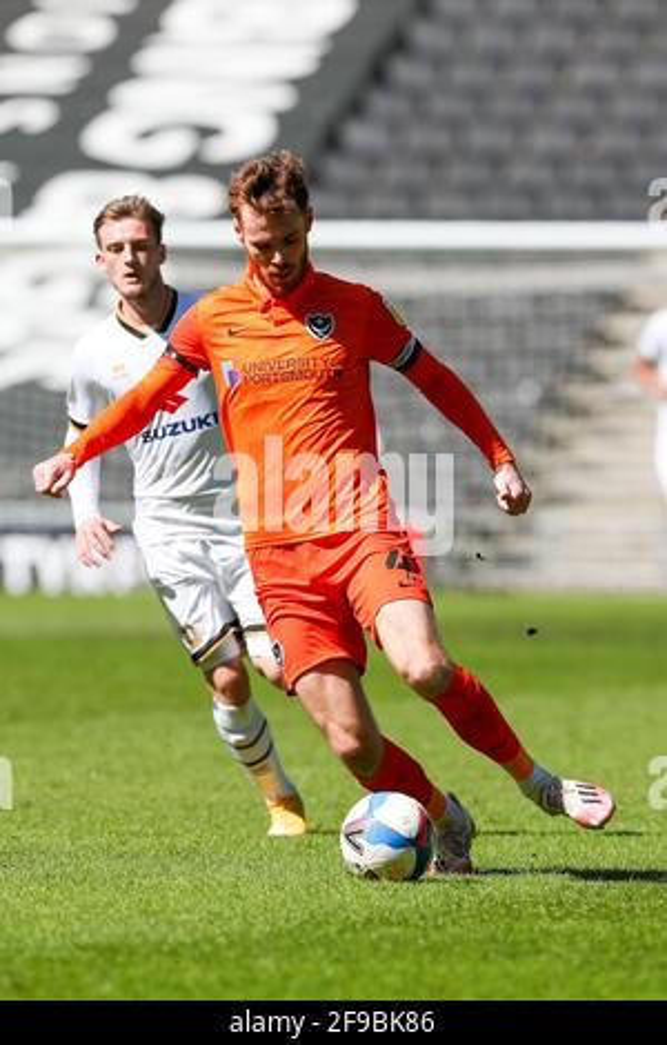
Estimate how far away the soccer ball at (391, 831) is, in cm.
1402.3
